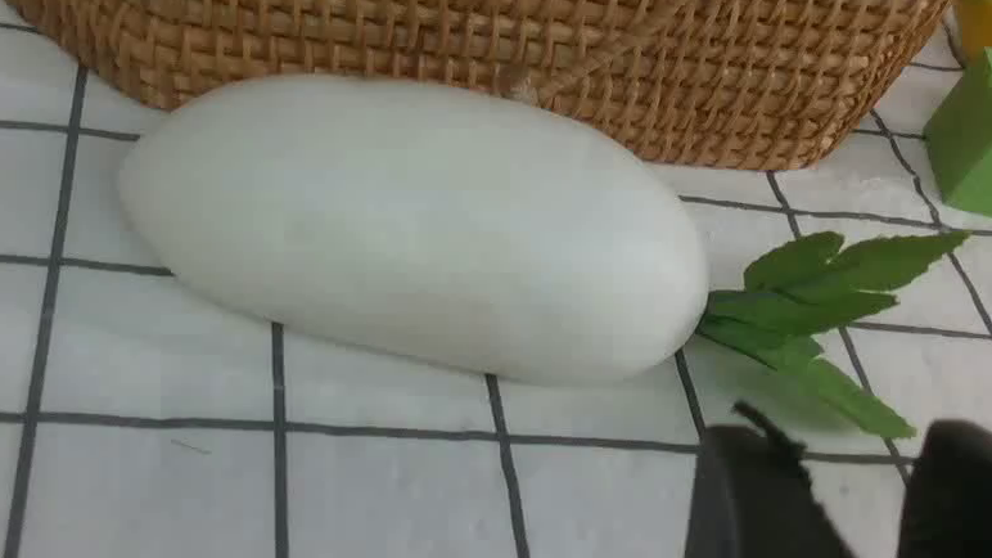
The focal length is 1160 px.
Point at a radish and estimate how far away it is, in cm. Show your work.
Pixel: (413, 226)
Edges: (125, 157), (710, 282)
Size in the image = √((710 − 125)² + (282 − 157)²) = 598 px
True size ≈ 12.6 cm
Distance = focal length × true size / size in the image = 1160 × 12.6 / 598 = 24.4 cm
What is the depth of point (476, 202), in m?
0.226
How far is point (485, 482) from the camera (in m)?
0.234
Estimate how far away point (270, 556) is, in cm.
21.2
